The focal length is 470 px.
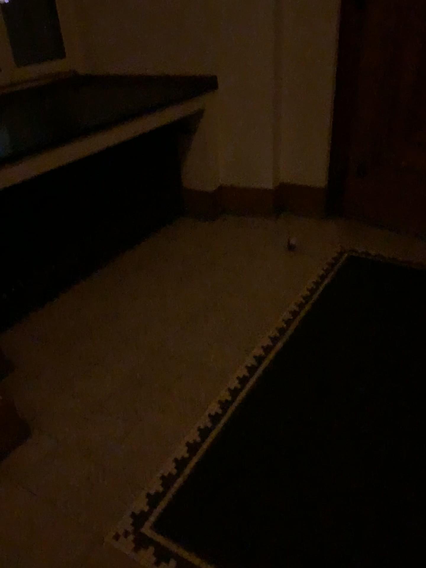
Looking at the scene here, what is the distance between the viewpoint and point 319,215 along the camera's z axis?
3.34 meters

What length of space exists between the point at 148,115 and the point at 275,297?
124 centimetres

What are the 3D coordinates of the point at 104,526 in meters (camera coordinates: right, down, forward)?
(-0.34, 0.78, 1.48)

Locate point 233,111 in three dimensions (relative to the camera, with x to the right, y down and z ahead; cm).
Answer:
(14, -113, 316)

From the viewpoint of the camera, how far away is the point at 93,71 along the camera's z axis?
3.36m

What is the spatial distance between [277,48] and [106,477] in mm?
2623

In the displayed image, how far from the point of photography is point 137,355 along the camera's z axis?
2.18 m

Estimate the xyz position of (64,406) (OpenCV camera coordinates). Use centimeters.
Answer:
(-61, 53, 193)

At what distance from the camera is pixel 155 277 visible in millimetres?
2744

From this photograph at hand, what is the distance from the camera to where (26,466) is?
168cm

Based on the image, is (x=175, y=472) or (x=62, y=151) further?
(x=62, y=151)

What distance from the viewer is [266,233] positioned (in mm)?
3154

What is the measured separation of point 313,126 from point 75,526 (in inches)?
106

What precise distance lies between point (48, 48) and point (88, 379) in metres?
2.58

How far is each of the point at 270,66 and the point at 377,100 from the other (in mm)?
692

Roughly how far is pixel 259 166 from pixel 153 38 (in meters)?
1.11

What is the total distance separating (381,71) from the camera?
9.06ft

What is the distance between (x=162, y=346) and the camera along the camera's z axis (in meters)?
2.22

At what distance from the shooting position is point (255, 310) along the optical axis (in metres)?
2.42
